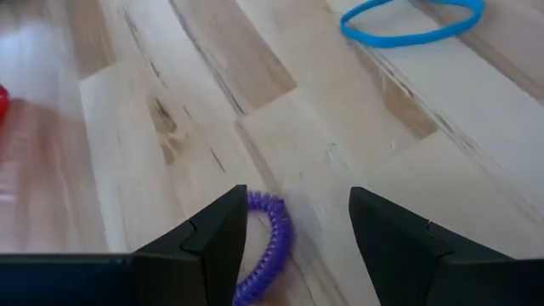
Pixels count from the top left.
**Question:** How far is the purple coil displaced sideways from the gripper fingers?
**Answer:** Left: 1.5 cm

**Question:** How far is the purple coil from me, looking through this camera?
**Answer:** 12.9 cm

